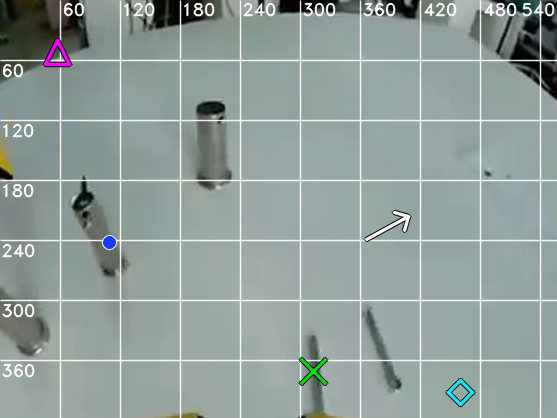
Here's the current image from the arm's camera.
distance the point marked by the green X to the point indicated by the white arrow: 15 cm.
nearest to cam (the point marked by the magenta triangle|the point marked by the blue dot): The point marked by the blue dot.
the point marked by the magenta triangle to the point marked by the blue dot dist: 294 cm.
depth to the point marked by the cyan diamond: 17 cm.
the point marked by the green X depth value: 17 cm.
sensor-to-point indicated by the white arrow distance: 26 cm.
